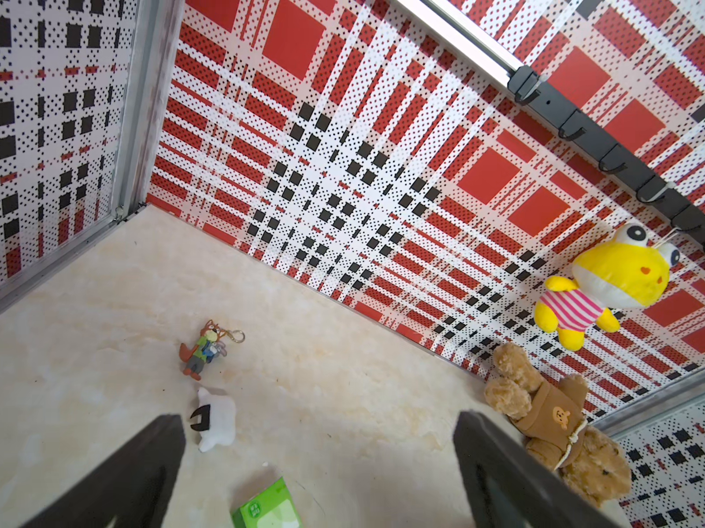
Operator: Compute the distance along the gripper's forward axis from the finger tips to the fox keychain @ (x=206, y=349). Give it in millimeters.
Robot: Roughly 233 mm ahead of the tips.
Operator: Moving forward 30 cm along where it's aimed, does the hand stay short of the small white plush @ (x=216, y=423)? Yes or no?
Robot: no
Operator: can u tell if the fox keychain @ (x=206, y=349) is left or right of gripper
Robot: That's left.
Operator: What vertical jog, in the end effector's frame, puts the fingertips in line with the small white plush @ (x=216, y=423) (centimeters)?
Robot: It's 20.7 cm down in the gripper's frame.
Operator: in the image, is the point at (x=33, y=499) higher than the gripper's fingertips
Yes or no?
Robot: No.
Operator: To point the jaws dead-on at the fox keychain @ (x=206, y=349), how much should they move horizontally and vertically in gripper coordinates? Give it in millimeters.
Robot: Go 143 mm left and 182 mm down.
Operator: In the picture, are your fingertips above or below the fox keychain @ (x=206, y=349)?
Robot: In the picture, the fingertips are below the fox keychain @ (x=206, y=349).
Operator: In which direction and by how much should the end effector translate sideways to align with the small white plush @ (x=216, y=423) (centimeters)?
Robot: 10.9 cm left or so.
